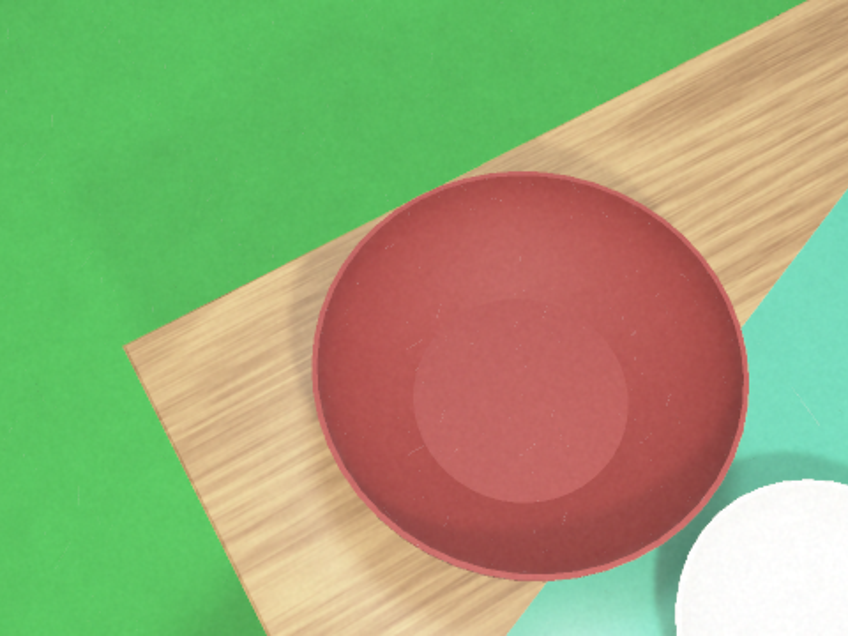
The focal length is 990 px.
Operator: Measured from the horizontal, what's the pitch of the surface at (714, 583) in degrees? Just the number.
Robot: 37
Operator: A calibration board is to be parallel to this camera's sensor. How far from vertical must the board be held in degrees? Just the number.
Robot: 66
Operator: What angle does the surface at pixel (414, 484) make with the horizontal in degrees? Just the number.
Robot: 39
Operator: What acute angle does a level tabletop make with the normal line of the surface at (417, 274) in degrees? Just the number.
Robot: 46
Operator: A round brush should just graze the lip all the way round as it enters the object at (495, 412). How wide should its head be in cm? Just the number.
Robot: 23
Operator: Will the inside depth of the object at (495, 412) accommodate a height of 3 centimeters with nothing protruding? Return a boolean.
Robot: true
